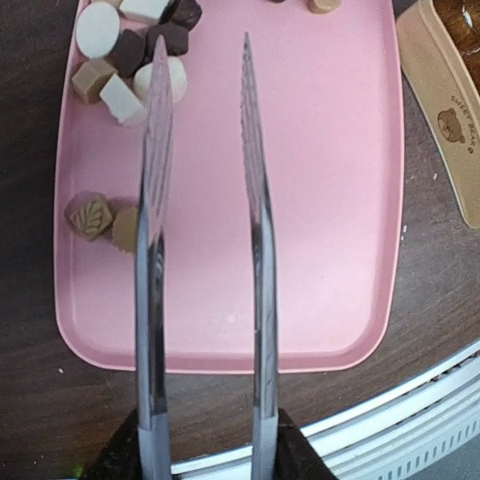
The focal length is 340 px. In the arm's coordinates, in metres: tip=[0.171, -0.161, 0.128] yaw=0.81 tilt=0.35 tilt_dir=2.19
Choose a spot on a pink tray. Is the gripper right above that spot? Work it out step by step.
Pink tray: pixel (328, 70)
Spot straight below the gripper: (195, 317)
Error right in the image ≈ 0.089 m
Error up in the image ≈ 0.165 m
Image right, in the arm's axes = (cos(yaw), sin(yaw)) = (cos(0.81), sin(0.81)) = (0.689, 0.724)
Image up, in the arm's axes = (-sin(yaw), cos(yaw)) = (-0.724, 0.689)
Move = error right × image right + error up × image up = 0.089 × (0.689, 0.724) + 0.165 × (-0.724, 0.689) = (-0.058, 0.178) m
New position = tip + move = (0.171, -0.161) + (-0.058, 0.178) = (0.113, 0.017) m
Length of the move = √((-0.058)² + 0.178²) = 0.187 m
Lined up (within 0.02 m)? 0.187 ≥ 0.02, so no
